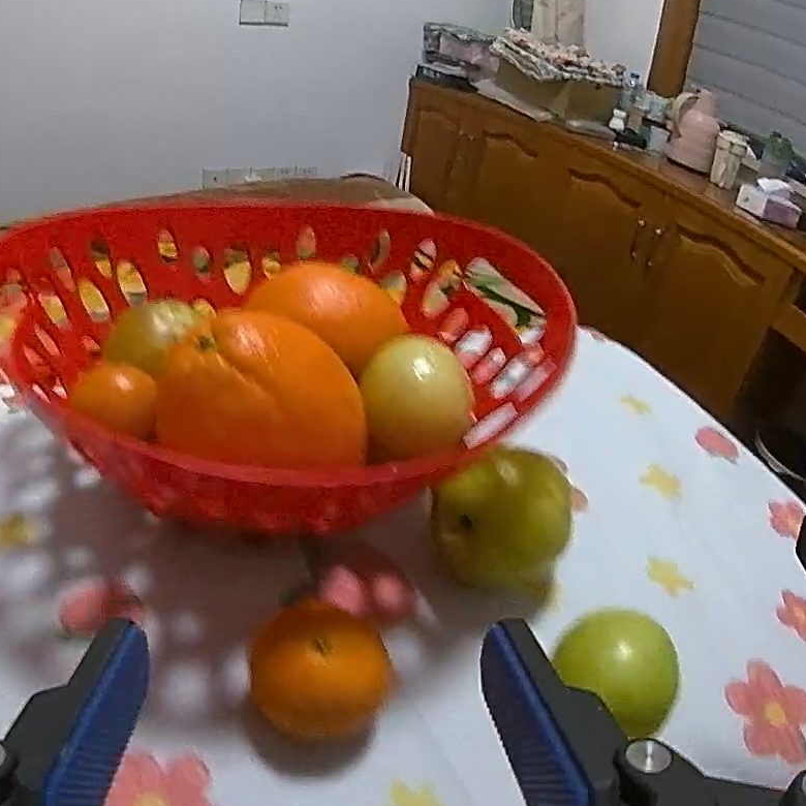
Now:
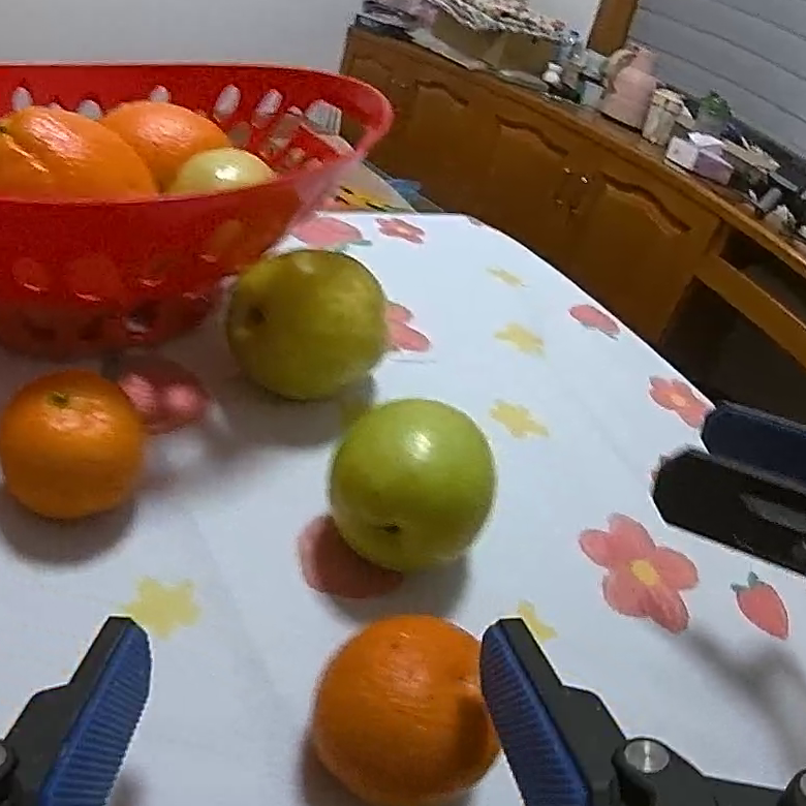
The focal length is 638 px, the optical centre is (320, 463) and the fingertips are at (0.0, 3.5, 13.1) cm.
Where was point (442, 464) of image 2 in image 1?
[644, 673]
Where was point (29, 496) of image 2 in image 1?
[288, 725]
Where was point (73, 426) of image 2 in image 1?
[337, 670]
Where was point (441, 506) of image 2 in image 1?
[645, 711]
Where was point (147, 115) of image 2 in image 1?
[309, 281]
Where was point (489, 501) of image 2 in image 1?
[675, 695]
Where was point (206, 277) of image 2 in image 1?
[416, 489]
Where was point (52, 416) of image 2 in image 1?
[317, 665]
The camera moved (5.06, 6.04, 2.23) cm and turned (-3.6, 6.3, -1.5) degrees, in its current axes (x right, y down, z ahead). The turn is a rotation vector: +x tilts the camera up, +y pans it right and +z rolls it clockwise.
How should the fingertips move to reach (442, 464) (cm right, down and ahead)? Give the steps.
Match in image 1: (644, 673)
Lens distortion: too large to triangulate
Depth by eye ≈ 17.1 cm
Right of the camera = (x - centre x) · depth / focal length = (442 - 320) · 17.1 / 638 = 3.3 cm
Down from the camera = (y - centre y) · depth / focal length = (464 - 463) · 17.1 / 638 = 0.0 cm
From the fingertips = (right, down, depth) - fingertips = (3.3, 0.0, 17.1) - (0.0, 3.5, 13.1) = (3.3, -3.5, 4.0) cm
Between the fingers? no
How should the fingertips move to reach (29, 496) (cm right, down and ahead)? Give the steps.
Match in image 1: (288, 725)
Lens distortion: too large to triangulate
Depth by eye ≈ 16.4 cm
Right of the camera ≈ -8.1 cm
Down from the camera ≈ 0.9 cm
From the fingertips = (right, down, depth) - fingertips = (-8.1, 0.9, 16.4) - (0.0, 3.5, 13.1) = (-8.1, -2.6, 3.3) cm
Between the fingers? no
